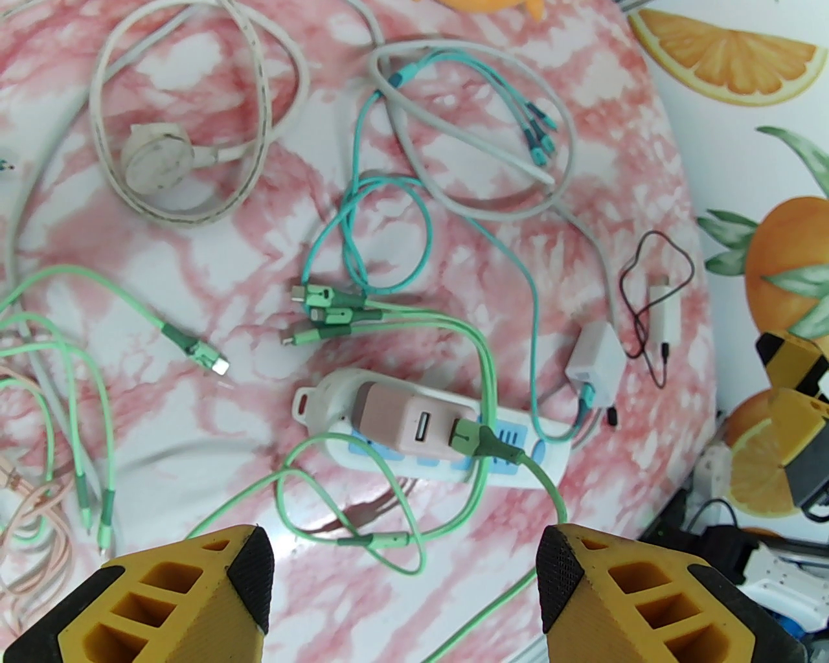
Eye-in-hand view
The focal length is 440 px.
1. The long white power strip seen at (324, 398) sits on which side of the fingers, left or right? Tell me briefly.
The answer is left.
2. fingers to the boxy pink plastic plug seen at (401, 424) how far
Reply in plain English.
About 8.5 cm from the boxy pink plastic plug seen at (401, 424).
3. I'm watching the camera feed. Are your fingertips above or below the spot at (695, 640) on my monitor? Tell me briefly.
The fingertips appear above the spot at (695, 640) in the image.
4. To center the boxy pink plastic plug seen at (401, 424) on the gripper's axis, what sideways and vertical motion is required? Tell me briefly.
Move 0.8 cm right and 3.0 cm down.
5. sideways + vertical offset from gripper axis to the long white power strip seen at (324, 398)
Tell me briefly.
Move the gripper 2.8 cm left and 4.3 cm down.
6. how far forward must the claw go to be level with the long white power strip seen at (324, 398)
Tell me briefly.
11.5 cm in the pointing direction.
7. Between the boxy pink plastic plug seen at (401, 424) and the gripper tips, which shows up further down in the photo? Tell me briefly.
In the photo, the gripper tips appear further down.
